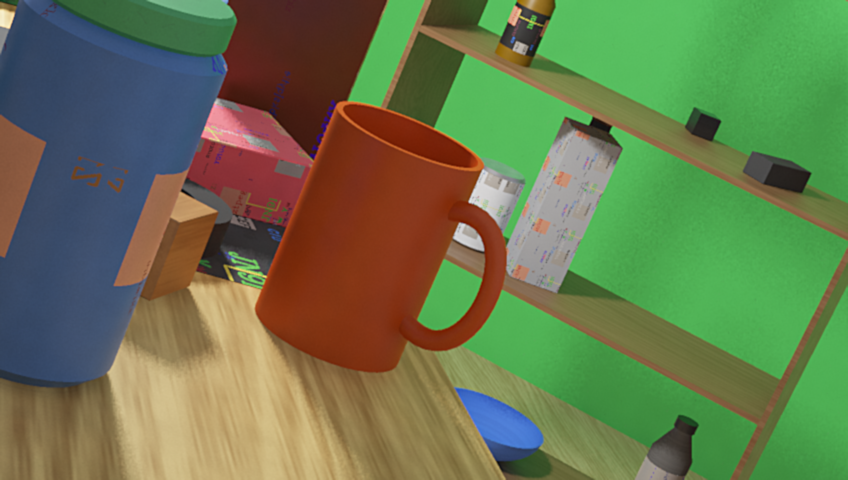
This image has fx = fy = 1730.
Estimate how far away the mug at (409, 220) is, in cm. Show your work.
Physical span ~ 12.2 cm
Edges: (349, 368), (445, 134)
Span in the image = sqrt((445 - 349)**2 + (368 - 134)**2) = 253 px
Distance = focal length * physical span / span in the image = 1730 * 12.2 / 253 = 83.4 cm
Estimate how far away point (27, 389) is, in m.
0.635
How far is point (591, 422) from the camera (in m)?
3.435
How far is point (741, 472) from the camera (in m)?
2.117
